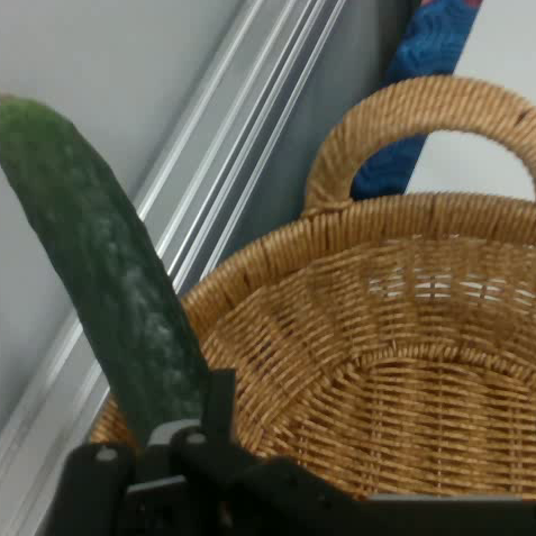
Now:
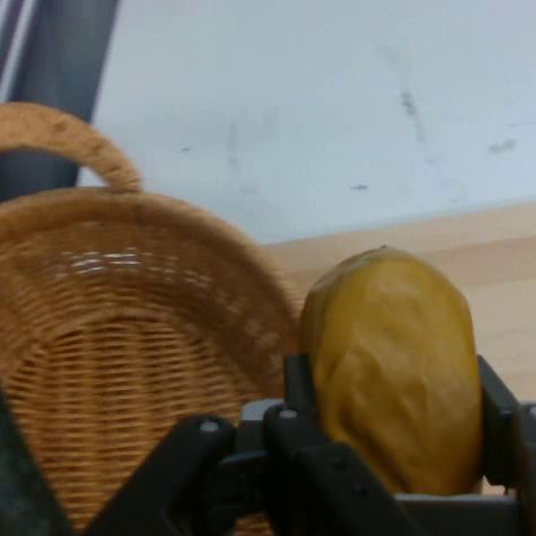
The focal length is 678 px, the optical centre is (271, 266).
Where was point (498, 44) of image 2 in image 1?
out of view
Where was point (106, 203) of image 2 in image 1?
[525, 221]
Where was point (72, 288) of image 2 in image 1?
[405, 311]
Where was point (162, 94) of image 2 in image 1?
hidden
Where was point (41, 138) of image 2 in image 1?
[499, 124]
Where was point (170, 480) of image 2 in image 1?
on the gripper
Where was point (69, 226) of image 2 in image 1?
[450, 238]
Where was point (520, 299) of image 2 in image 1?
out of view
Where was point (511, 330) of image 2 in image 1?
out of view
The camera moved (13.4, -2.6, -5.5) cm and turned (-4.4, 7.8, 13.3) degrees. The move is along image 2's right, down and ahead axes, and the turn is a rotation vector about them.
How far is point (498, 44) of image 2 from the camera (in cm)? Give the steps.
Match in image 1: out of view, so can't triangulate
Depth by eye ≈ 42.8 cm
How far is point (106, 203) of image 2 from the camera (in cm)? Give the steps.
Match in image 1: (525, 221)
Lens distortion: small
With the camera's turn undone = (525, 221) rotated by (4.4, -7.8, -13.3) degrees = (405, 126)
Shift in x = 405 − 106 = 299 px
Pixels from centre = 405 − 271 = 134 px
Depth = (focal length × move right − pixels from centre × move ahead) / shift = (678 × 13.4 − 134 × (-5.5)) / 299 = (9085.2 − (-737)) / 299 = 9822.2 / 299 = 32.9 cm
